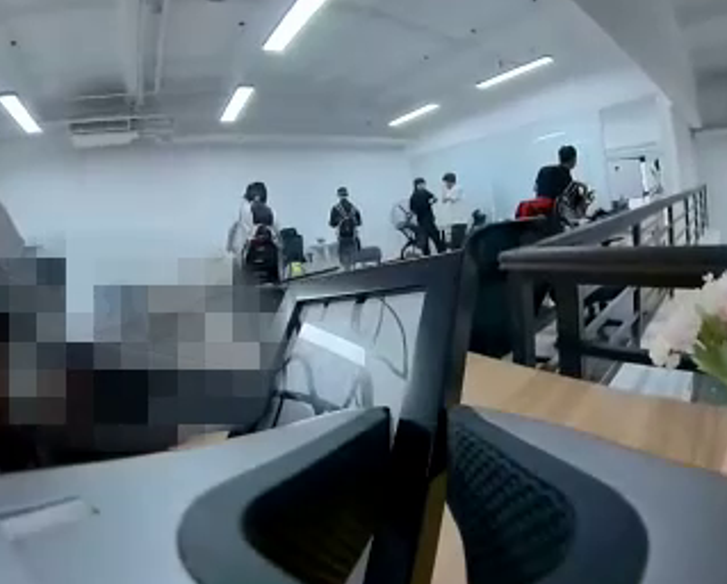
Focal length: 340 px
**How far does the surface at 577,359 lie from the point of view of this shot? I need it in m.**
Roughly 0.742 metres.

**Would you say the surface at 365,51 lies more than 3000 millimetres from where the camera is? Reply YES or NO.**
YES.

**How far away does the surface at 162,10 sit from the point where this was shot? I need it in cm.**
Roughly 247.5 centimetres.

